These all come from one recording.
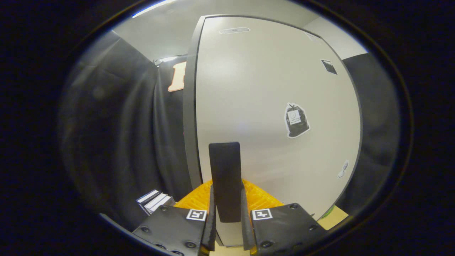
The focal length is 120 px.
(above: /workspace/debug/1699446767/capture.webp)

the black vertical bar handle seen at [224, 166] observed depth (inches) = 4.2
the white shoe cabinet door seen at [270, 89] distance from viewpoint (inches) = 5.4
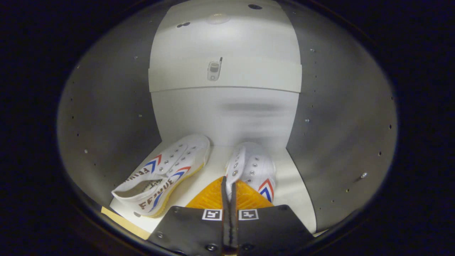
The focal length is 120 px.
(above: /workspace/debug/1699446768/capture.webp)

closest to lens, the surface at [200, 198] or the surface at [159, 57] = surface at [200, 198]
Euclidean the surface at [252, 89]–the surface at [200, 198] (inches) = 8.4
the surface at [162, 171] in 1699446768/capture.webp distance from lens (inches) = 5.9
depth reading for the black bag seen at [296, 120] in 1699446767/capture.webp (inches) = 5.4
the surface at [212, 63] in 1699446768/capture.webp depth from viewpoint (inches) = 7.2
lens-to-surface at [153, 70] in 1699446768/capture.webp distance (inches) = 7.4
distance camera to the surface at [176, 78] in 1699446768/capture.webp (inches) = 7.8
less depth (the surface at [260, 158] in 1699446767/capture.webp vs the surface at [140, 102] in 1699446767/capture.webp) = surface at [260, 158] in 1699446767/capture.webp
